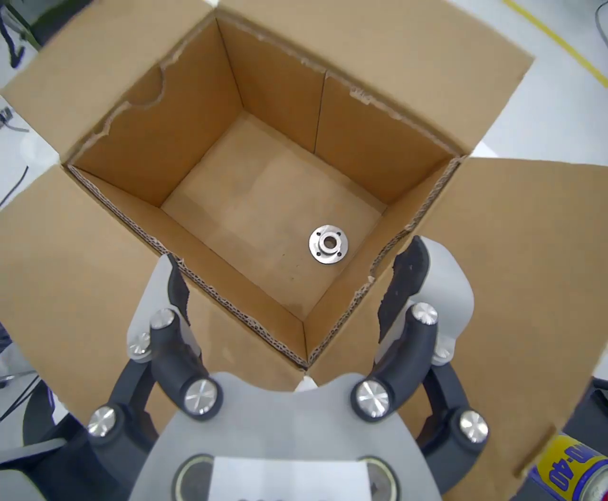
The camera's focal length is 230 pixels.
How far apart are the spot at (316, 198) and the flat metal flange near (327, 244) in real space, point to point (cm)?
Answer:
7.4 cm
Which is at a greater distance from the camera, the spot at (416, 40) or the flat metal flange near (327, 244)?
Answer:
the flat metal flange near (327, 244)
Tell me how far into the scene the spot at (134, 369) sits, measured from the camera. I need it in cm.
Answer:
7.7 cm
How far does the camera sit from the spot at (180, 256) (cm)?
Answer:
21.4 cm
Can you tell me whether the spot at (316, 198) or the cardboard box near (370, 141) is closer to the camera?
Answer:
the cardboard box near (370, 141)
